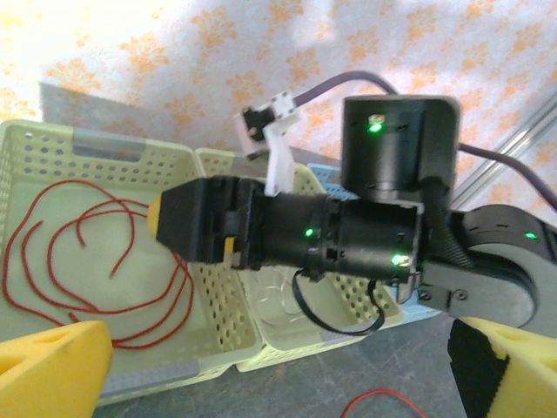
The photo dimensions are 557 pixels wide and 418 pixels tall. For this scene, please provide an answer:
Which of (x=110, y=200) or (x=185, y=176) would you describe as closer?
(x=110, y=200)

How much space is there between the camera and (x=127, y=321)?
1.129ft

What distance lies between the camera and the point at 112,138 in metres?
0.41

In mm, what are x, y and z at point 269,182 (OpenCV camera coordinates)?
(-4, -20, 249)

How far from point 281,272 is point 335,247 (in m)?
0.27

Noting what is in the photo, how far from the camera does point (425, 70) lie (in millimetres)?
578

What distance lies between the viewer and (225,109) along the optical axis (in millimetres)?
525

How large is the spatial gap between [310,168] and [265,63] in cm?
19.2

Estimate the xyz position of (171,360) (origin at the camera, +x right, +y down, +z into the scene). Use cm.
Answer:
(-10.2, 15.0, 33.8)

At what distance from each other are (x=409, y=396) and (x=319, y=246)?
34.4 centimetres

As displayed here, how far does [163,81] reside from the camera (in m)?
0.47

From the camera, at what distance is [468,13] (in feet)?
1.72

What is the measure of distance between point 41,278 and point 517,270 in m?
0.39

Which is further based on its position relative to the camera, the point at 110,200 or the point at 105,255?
the point at 110,200

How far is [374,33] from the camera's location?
0.50 metres

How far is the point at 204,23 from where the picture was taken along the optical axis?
0.43 meters

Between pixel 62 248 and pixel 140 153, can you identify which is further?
pixel 140 153
